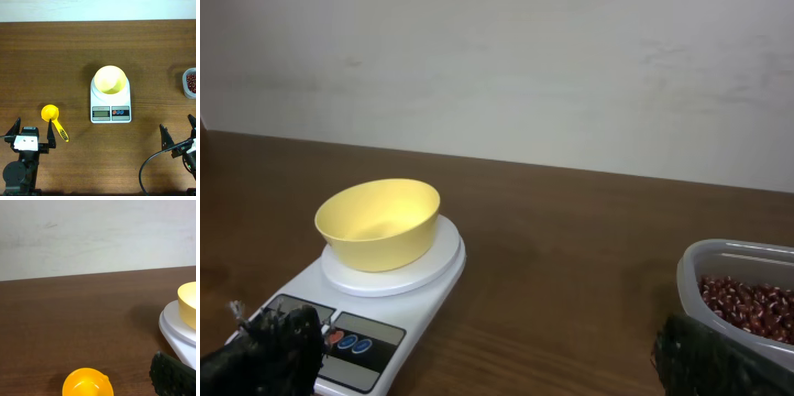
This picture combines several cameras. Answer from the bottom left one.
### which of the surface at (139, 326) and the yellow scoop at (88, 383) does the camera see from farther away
Farther: the surface at (139, 326)

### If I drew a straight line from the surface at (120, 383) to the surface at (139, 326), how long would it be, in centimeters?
Straight line: 14.3 centimeters.

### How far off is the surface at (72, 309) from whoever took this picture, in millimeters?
It's roughly 438 millimeters from the lens.

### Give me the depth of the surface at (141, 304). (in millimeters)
The depth is 460 millimeters.

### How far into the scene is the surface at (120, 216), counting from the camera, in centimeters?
Its depth is about 54.8 centimeters.

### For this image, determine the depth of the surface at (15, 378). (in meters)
About 0.267 meters from the camera.

